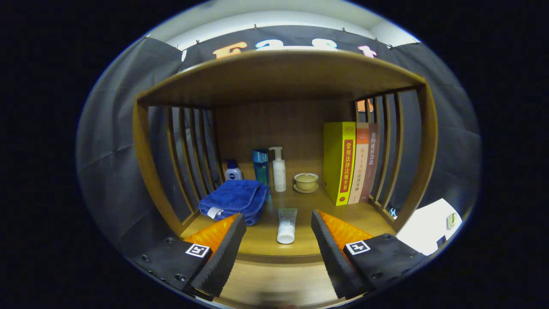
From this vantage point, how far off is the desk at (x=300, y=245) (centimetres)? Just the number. 24.5
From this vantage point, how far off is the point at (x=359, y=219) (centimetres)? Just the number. 29.5
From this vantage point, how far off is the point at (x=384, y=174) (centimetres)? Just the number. 30.3
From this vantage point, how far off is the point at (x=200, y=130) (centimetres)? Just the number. 38.9
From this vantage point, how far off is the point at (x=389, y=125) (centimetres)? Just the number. 26.5
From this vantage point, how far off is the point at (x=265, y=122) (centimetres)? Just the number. 47.9
